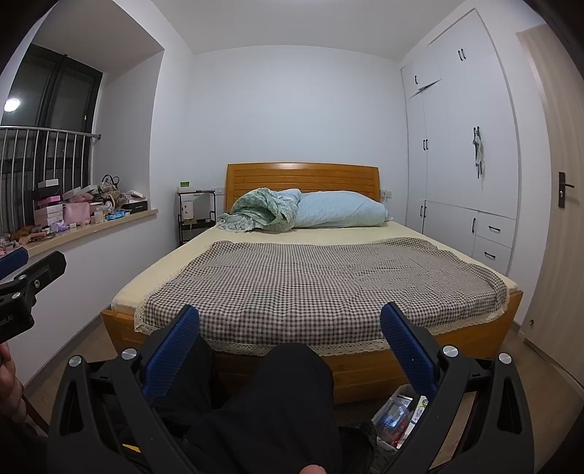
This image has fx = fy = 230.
Prompt: In this picture, how far from the camera is the checked cover at pixel (314, 284)? Tell me briefly.
Response: Approximately 73 centimeters.

Prompt: How much further from the camera does the spot at pixel (456, 138) appear to be than the wooden bed at pixel (359, 373)? Tell me briefly.
Response: Looks like 87 centimeters.

Prompt: Judging by depth only, is the spot at pixel (398, 74) nearer to the viewer than the spot at pixel (400, 295)? Return a boolean.
Response: false

Prompt: Roughly how far is the wooden bed at pixel (359, 373) from the spot at pixel (115, 341) in the actual scene? Tell me briefly.
Response: Approximately 81 centimeters.

Prompt: camera distance: the spot at pixel (115, 341) less than the spot at pixel (388, 146)? Return a boolean.
Response: true

Prompt: quick check: the spot at pixel (422, 117) or the spot at pixel (120, 162) closer to cam? Tell me briefly.
Response: The closer one is the spot at pixel (120, 162).

